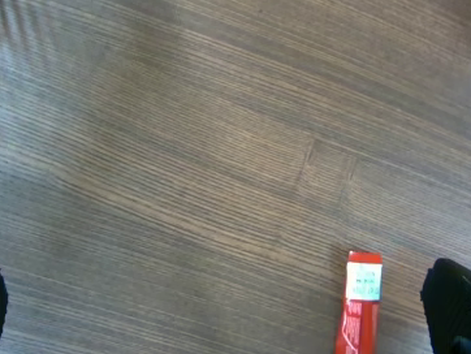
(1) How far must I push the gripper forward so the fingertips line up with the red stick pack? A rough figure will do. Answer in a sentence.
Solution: The approach depth from the fingertips to the red stick pack is about 6 inches.
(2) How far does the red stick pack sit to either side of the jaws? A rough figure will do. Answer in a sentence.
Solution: Seen from the wrist camera, the red stick pack is offset from the fingertips by 4 inches to the right.
